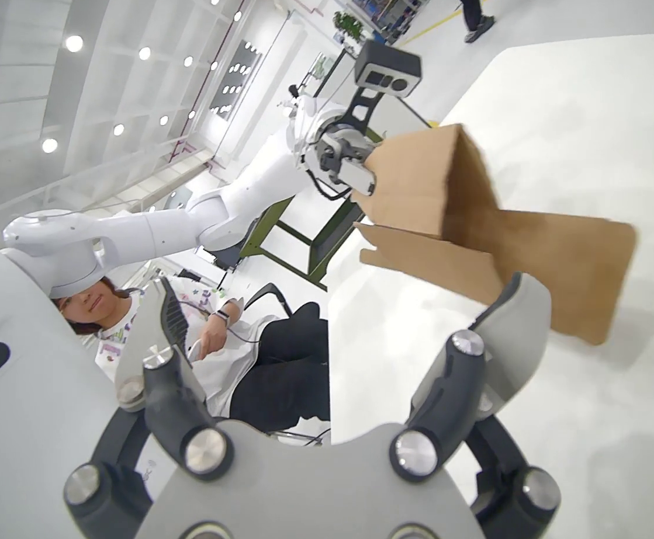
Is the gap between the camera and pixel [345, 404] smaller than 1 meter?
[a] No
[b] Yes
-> b
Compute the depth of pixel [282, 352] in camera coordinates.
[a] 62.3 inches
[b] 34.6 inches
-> b
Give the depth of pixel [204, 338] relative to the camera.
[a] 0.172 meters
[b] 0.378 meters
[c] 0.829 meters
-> c
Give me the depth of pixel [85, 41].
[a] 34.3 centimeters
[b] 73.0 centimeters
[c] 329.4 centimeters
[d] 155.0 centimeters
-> c
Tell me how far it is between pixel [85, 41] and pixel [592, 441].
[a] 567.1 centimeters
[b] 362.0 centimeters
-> a
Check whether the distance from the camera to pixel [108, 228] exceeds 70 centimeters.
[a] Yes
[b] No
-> b
